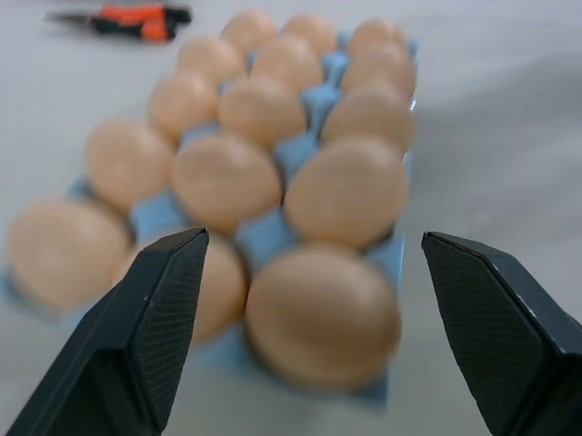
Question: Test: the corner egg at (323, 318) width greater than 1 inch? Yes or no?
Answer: yes

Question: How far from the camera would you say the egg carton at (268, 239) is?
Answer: 5.0 inches

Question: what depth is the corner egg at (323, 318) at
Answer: 3.7 inches

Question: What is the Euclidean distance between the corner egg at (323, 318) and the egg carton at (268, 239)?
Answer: 1.7 inches

